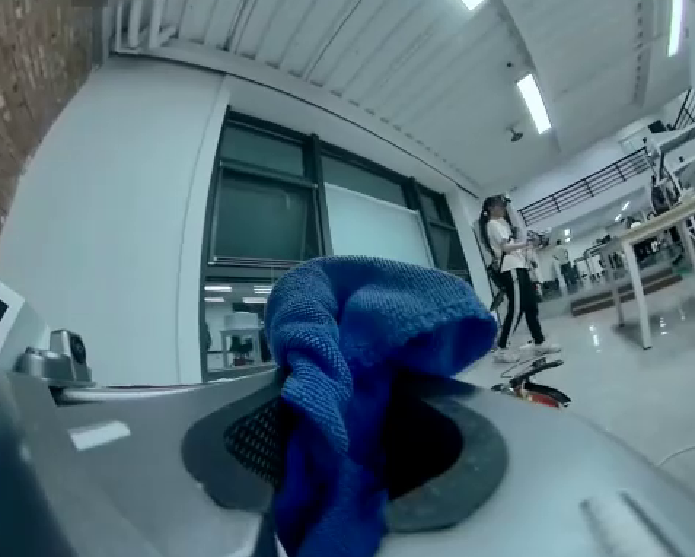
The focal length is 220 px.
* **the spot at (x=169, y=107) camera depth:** 94.0 cm
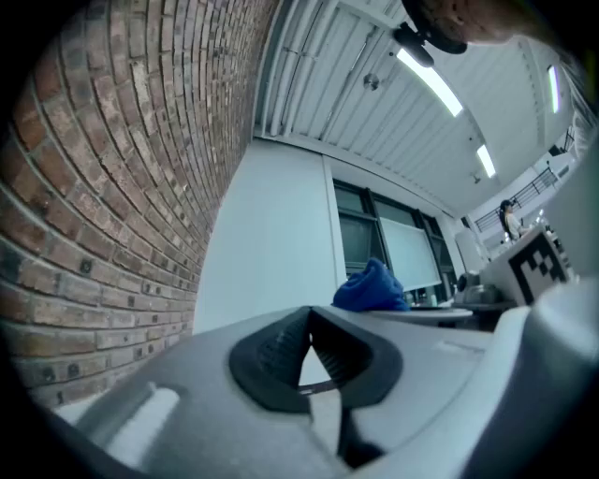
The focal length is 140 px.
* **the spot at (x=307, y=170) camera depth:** 162.0 cm
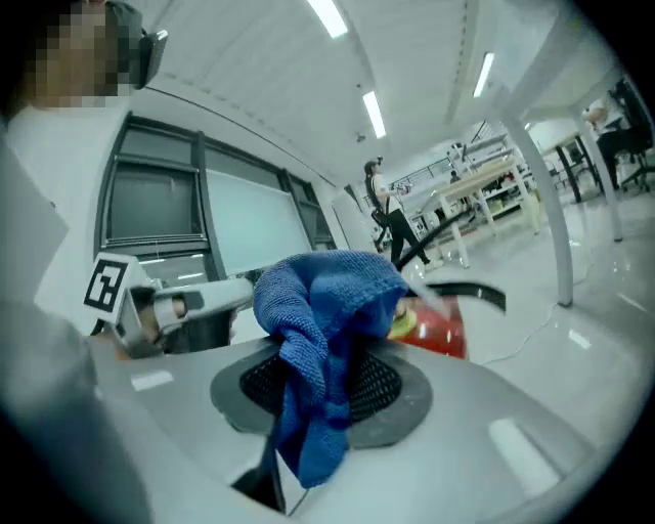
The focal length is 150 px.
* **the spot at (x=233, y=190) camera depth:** 160.2 cm
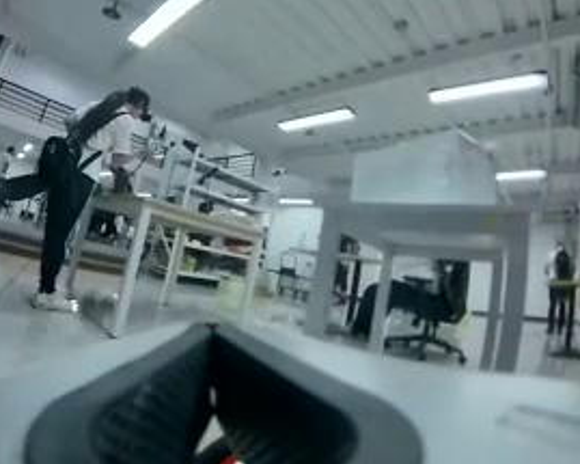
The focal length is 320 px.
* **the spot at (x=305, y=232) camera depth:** 496.1 cm
